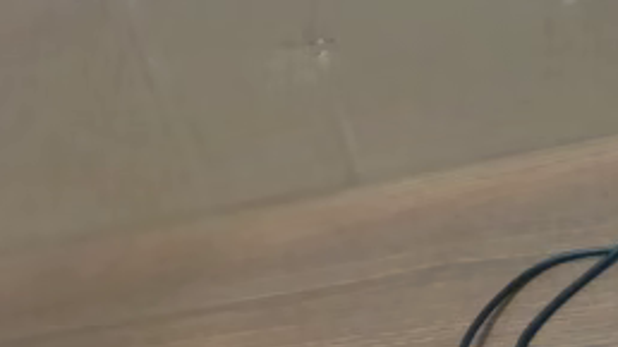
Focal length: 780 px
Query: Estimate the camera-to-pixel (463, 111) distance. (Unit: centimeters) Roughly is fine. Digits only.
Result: 61
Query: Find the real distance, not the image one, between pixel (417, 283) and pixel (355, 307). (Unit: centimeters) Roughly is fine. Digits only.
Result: 4
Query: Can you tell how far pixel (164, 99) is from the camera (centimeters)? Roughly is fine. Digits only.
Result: 67
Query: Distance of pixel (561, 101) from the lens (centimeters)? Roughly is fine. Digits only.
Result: 59
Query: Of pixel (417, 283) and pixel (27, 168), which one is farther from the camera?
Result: pixel (27, 168)
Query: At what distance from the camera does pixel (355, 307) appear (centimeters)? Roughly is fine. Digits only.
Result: 48
